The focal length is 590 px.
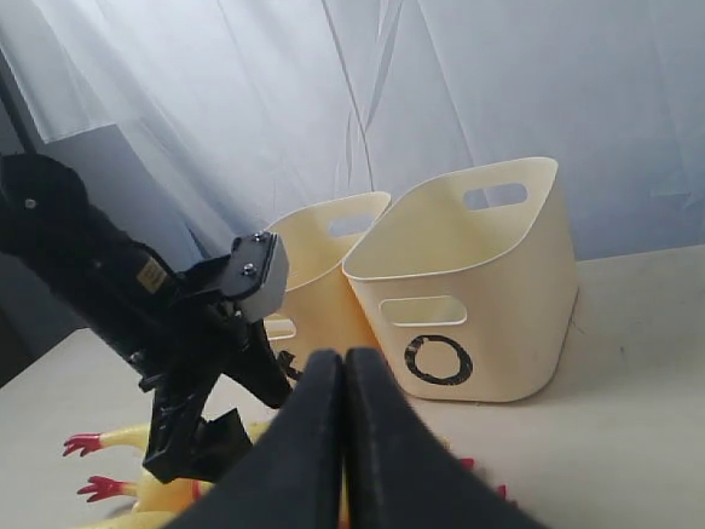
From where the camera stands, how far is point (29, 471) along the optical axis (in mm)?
745

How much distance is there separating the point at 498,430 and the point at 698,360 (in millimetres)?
172

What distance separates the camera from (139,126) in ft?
3.71

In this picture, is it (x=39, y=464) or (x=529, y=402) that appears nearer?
(x=529, y=402)

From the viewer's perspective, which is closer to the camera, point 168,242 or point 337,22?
point 337,22

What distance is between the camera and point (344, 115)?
908 mm

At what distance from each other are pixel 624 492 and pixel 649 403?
9.0 cm

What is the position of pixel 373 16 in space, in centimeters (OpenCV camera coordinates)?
(2.8, -34.3, 81.0)

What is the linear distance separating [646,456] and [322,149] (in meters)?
0.66

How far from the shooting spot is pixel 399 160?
0.91 meters

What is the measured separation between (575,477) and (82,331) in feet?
3.27

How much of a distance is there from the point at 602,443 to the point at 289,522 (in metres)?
0.46

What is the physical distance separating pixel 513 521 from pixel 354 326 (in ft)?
1.72

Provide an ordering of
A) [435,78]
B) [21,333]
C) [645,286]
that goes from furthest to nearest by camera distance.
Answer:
[21,333] > [435,78] > [645,286]

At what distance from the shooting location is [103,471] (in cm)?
68.3

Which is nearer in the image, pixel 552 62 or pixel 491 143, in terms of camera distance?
pixel 552 62

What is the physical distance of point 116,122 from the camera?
1152 millimetres

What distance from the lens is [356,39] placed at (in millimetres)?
838

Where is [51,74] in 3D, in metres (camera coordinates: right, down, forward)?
(-0.599, -0.378, 1.169)

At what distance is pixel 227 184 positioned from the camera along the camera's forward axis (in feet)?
3.60

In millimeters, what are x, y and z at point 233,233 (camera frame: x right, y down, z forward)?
(-231, -61, 1157)

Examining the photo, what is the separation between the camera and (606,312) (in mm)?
604

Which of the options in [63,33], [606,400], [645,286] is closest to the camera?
[606,400]
